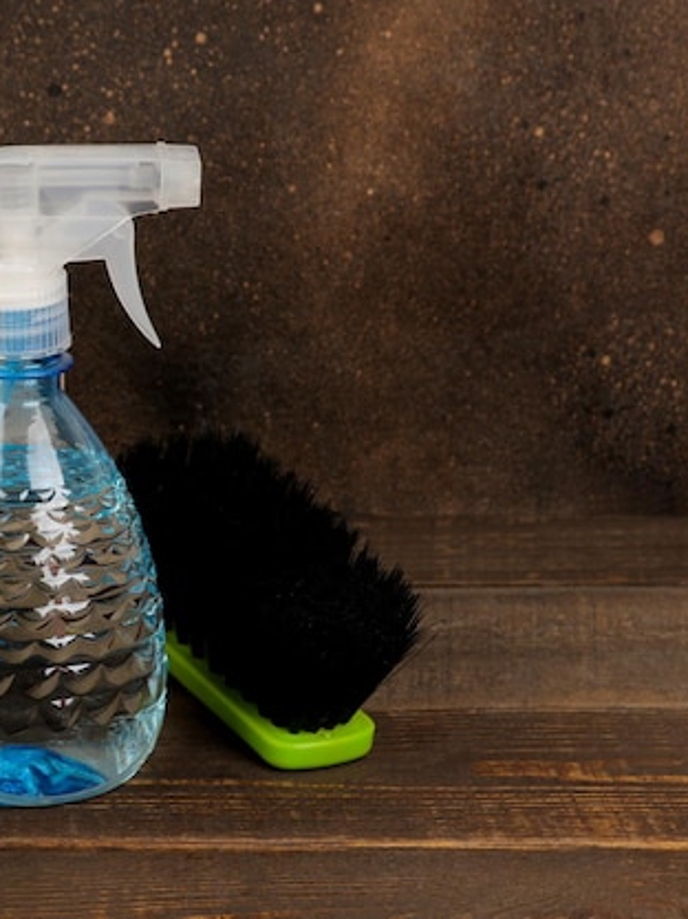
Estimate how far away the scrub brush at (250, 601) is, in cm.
113.1
